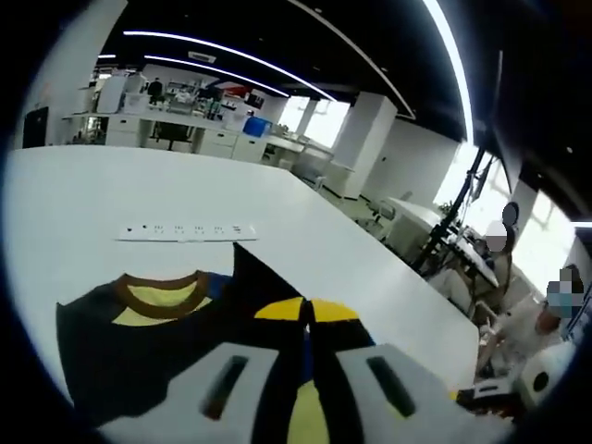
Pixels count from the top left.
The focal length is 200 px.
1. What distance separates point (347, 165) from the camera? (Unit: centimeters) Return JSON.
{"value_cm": 415.4}
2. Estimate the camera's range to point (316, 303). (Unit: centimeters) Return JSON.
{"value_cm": 10.4}
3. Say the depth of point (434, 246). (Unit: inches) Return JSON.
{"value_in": 27.6}
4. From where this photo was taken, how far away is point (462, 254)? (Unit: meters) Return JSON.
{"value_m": 0.508}
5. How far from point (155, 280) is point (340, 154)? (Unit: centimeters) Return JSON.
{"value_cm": 450.9}
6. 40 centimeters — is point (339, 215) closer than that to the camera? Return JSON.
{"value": false}
